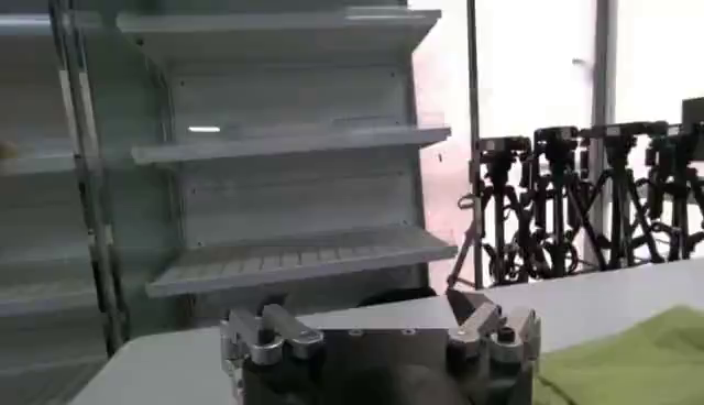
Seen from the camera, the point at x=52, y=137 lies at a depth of one hundred twenty-three centimetres.
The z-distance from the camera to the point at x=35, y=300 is ninety-three centimetres.
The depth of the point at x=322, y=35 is one hundred eleven centimetres.
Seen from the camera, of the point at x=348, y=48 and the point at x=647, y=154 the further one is the point at x=647, y=154.
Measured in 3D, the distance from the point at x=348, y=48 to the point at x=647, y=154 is one hundred thirty-one centimetres.
